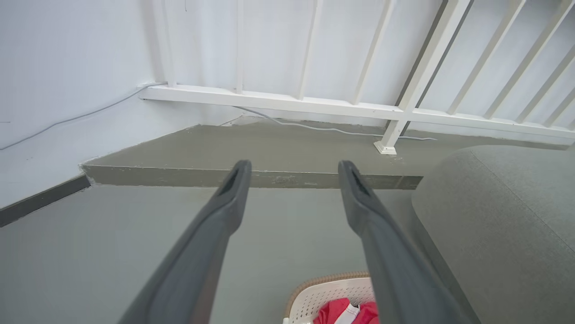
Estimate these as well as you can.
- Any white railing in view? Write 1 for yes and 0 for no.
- 1
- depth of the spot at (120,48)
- 52.0cm
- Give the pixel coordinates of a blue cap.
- This photo doesn't show any blue cap.
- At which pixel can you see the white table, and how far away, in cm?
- I can't tell, because I don't see any white table.
